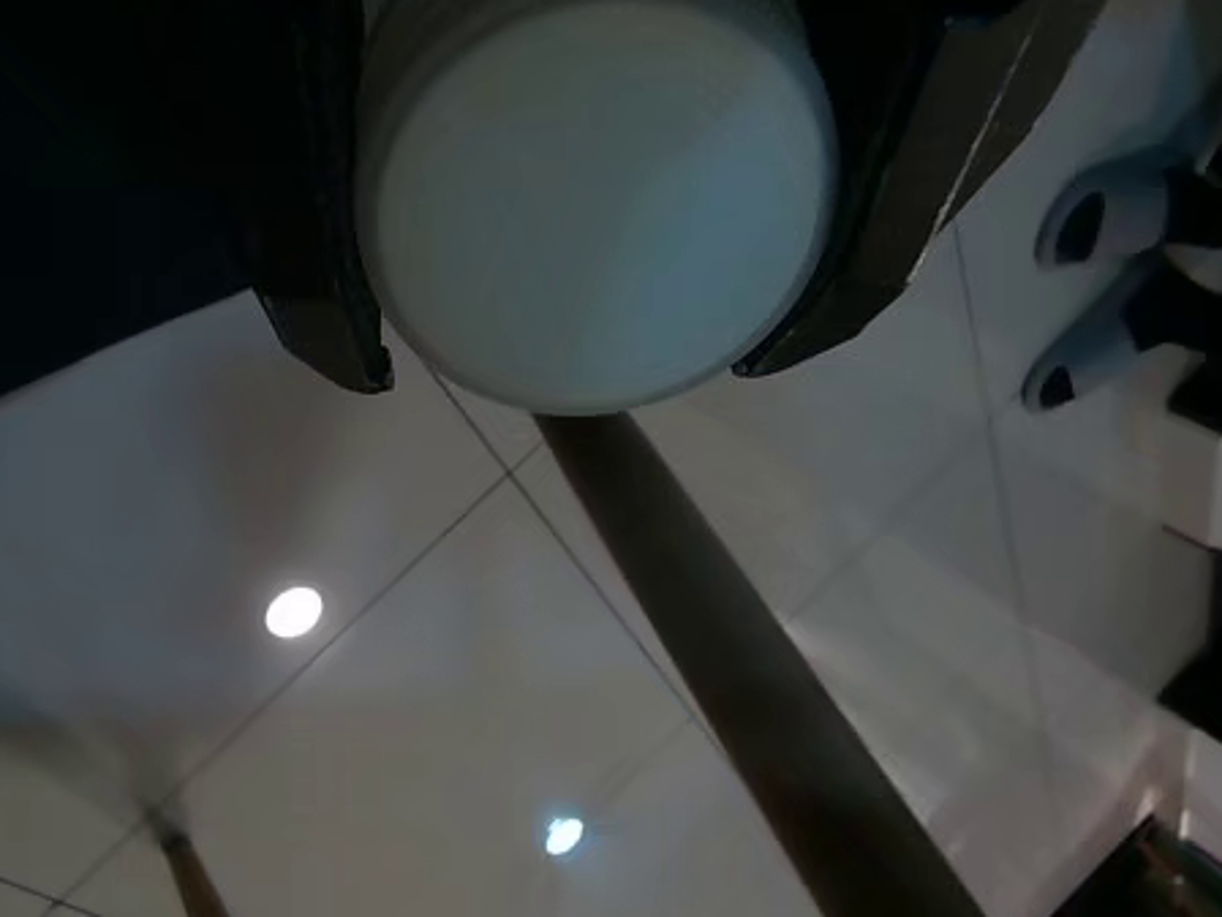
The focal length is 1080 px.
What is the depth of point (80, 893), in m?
1.00
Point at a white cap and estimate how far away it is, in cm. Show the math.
Position in the image: (594, 170)
Opposite edges: (366, 152), (834, 152)
Apparent size = 834 - 366 = 468 px
Physical size ≈ 3.2 cm
Depth = focal length * physical size / apparent size = 1080 * 3.2 / 468 = 7.4 cm
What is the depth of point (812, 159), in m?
0.07
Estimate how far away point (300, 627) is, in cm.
99.2
